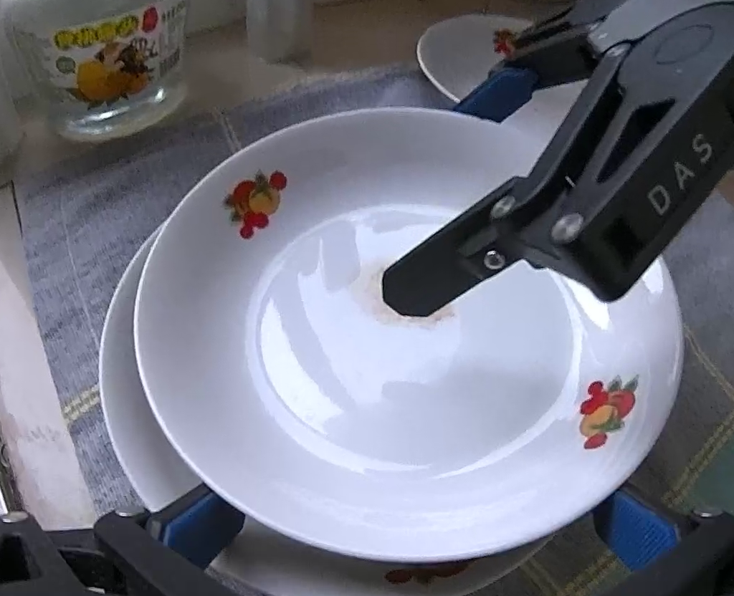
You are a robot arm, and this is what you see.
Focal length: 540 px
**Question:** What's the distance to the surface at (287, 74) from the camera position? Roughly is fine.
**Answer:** 34cm.

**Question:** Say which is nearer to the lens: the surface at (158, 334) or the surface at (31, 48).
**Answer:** The surface at (158, 334).

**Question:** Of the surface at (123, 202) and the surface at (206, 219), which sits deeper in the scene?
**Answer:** The surface at (123, 202).

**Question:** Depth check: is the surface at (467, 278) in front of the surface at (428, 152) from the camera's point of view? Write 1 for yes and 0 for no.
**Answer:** 1

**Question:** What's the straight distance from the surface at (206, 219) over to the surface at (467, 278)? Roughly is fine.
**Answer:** 10cm.

